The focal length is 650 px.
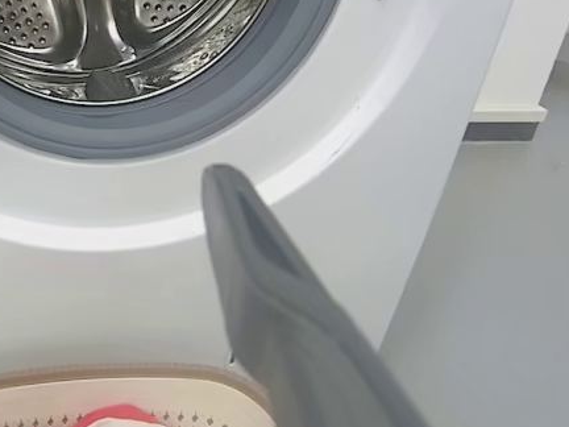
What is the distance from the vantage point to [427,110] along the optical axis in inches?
22.57

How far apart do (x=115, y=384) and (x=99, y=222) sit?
140 millimetres

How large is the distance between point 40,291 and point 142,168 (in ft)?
0.479

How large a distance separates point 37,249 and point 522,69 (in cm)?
114.7

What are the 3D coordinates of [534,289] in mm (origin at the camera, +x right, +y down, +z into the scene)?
(345, 106, 1070)

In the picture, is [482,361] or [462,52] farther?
[482,361]

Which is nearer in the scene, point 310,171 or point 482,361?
point 310,171

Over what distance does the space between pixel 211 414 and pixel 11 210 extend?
25.0cm

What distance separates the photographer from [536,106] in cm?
148.0

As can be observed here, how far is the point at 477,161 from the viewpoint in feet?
4.517

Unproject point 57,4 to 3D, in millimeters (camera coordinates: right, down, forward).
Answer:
(-289, -271, 785)

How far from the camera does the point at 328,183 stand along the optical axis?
585 mm

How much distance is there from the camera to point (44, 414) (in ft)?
1.767

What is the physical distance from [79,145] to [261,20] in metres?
0.179

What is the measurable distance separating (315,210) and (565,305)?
59.3 cm

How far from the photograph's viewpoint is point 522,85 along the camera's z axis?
1431 mm

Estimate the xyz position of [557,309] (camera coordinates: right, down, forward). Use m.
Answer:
(0.365, 0.129, 1.039)

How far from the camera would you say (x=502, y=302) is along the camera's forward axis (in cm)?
102.5

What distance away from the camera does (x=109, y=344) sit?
0.614 metres

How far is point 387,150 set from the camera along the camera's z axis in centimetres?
58.5
